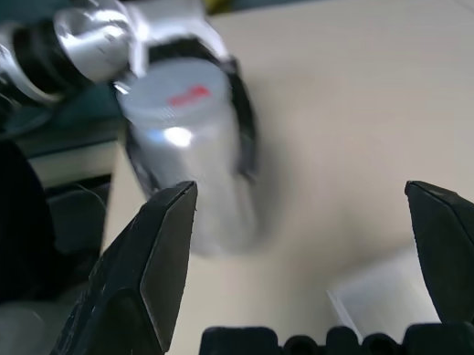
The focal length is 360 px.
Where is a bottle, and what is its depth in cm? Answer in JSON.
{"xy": [182, 132], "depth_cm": 17.3}
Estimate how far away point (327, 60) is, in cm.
55.3
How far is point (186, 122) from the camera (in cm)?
17.1
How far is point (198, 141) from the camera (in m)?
0.18
